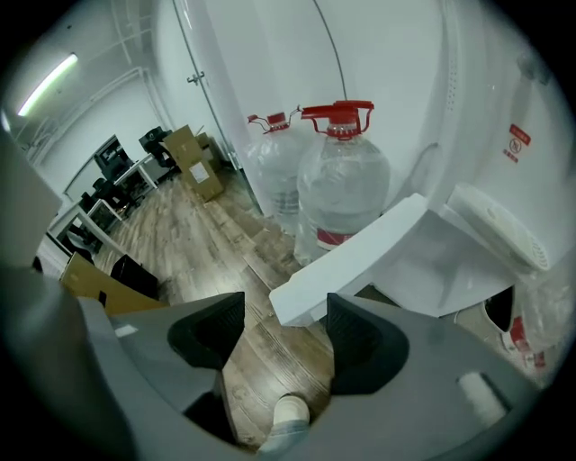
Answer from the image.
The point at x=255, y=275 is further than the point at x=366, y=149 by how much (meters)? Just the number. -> 0.358
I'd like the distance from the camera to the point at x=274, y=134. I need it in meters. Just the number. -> 0.410
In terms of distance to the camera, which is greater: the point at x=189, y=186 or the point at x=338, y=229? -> point at x=189, y=186
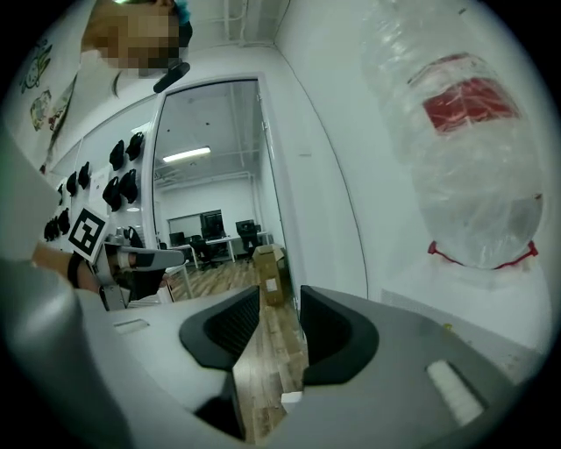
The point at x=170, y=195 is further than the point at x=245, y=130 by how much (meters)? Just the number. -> 0.813
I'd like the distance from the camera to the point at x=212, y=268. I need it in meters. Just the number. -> 3.338
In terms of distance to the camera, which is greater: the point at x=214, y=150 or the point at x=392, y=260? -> point at x=214, y=150
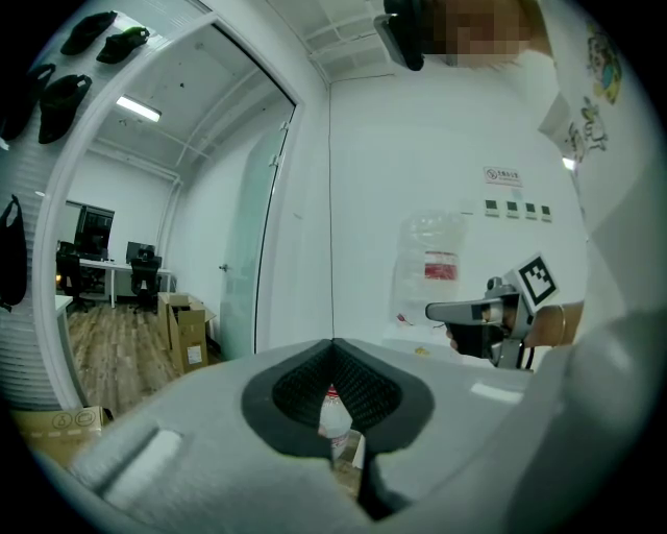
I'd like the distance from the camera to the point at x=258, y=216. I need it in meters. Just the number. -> 0.903
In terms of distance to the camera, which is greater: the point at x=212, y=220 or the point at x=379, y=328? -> point at x=212, y=220
